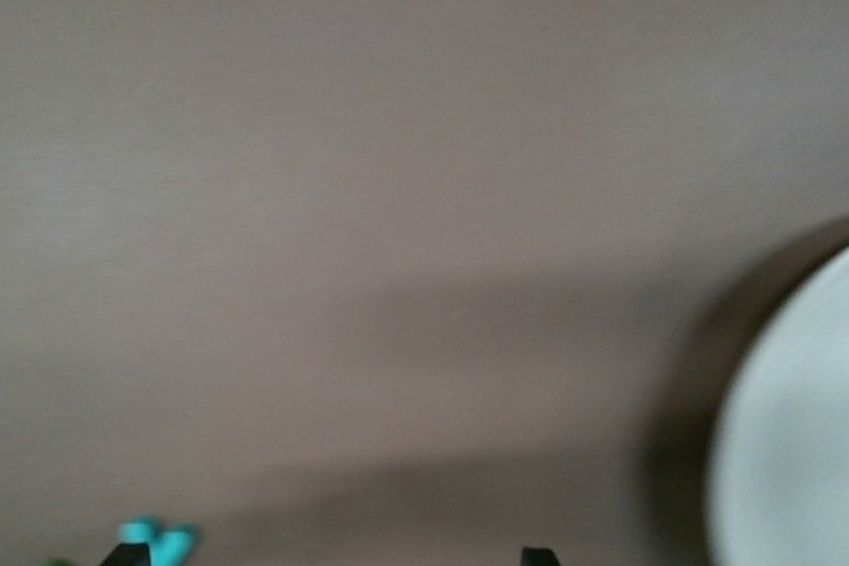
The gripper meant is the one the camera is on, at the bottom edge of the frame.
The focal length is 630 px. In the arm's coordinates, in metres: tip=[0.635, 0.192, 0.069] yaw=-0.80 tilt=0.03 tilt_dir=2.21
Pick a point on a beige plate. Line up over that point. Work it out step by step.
Beige plate: at (818, 477)
Going straight down, the gripper lands at: (358, 470)
Error right in the image: about 0.168 m
Error up in the image: about -0.001 m
Image right, in the arm's axes = (cos(yaw), sin(yaw)) = (cos(-0.80), sin(-0.80)) = (0.697, -0.717)
Image up, in the arm's axes = (-sin(yaw), cos(yaw)) = (0.717, 0.697)
Move = error right * image right + error up * image up = 0.168 * (0.697, -0.717) + (-0.001) * (0.717, 0.697) = (0.116, -0.121) m
New position = tip + move = (0.635, 0.192) + (0.116, -0.121) = (0.751, 0.071) m
Distance to move = sqrt(0.116^2 + (-0.121)^2) = 0.168 m
Lined up before moving (within 0.02 m)? 0.168 >= 0.02, so no
